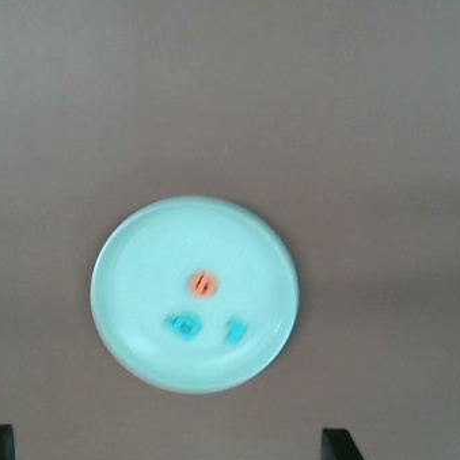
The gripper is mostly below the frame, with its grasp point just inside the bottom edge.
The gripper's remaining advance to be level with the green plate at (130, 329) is 36.8 centimetres.
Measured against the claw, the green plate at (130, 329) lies left.
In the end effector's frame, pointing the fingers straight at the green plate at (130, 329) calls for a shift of 6.3 centimetres left and 6.5 centimetres down.
